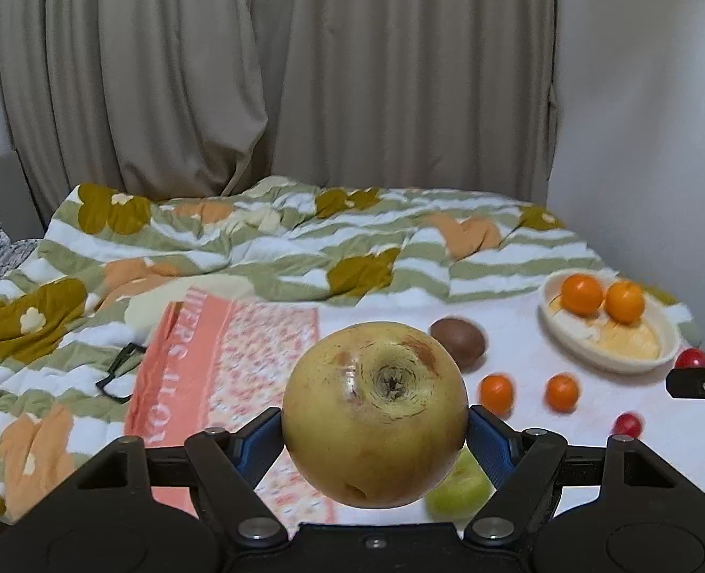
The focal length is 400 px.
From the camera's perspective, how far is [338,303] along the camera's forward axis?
0.82 meters

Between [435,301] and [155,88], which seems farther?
[155,88]

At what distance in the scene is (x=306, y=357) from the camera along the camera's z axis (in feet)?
0.44

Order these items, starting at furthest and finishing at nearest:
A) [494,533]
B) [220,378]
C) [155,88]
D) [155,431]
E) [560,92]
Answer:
[560,92]
[155,88]
[220,378]
[155,431]
[494,533]

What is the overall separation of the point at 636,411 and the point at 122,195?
1256mm

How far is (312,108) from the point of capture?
4.403 feet

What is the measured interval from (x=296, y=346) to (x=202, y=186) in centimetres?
115.1

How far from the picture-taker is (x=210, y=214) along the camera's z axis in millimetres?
1092

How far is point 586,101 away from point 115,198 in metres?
1.54

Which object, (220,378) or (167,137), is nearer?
(220,378)

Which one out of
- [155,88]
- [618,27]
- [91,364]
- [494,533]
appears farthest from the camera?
[155,88]

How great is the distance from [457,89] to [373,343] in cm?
149.1

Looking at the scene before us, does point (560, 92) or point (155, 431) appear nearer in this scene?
point (155, 431)

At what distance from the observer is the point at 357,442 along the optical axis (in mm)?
112

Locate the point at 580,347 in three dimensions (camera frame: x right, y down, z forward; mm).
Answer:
(242, 61, 371)

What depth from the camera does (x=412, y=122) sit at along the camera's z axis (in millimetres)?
1394

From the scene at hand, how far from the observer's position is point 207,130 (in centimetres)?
122.4

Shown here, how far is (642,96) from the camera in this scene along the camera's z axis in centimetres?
84.1

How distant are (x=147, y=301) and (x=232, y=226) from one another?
34.1cm

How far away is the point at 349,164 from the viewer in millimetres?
1502

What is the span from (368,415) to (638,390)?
1.278ft

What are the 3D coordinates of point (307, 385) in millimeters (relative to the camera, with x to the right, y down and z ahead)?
(-15, 31, 124)

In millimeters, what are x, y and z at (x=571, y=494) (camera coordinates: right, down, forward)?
(170, 159, 245)
